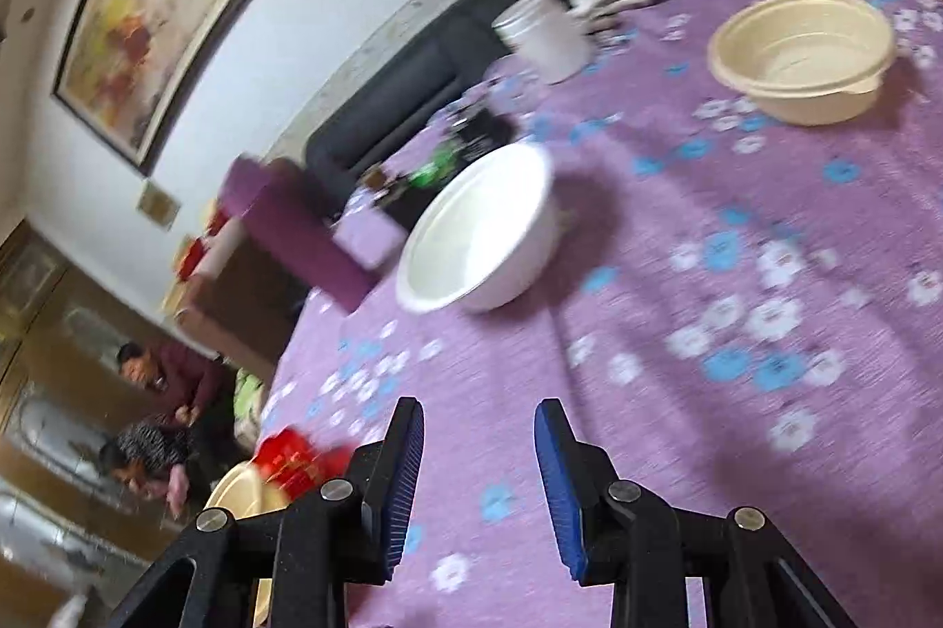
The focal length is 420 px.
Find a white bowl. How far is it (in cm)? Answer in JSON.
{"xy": [478, 233], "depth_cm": 37.4}
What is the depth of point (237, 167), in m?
0.40
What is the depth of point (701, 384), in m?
0.18
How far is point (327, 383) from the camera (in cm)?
44.9
